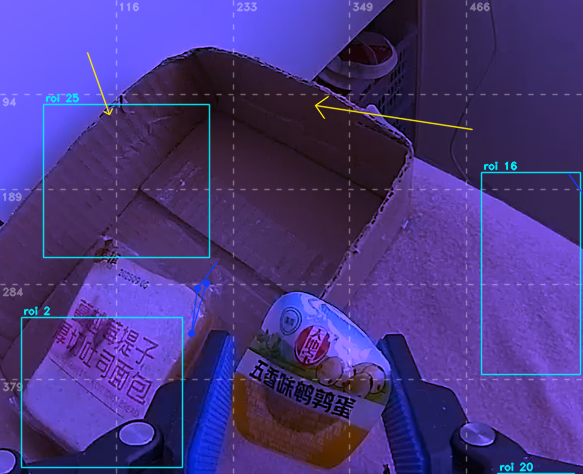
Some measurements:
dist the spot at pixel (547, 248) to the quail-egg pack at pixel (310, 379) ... 194 millimetres
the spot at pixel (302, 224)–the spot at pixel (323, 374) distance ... 169 millimetres
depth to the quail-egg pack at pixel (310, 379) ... 103 millimetres
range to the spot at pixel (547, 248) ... 235 millimetres
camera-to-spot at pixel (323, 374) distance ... 102 millimetres
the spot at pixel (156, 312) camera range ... 211 millimetres
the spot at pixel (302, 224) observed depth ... 267 millimetres
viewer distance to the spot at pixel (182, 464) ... 72 millimetres
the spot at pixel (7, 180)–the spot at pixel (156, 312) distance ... 157 millimetres
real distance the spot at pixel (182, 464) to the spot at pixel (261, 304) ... 178 millimetres
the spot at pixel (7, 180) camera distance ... 269 millimetres
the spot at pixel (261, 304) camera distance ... 250 millimetres
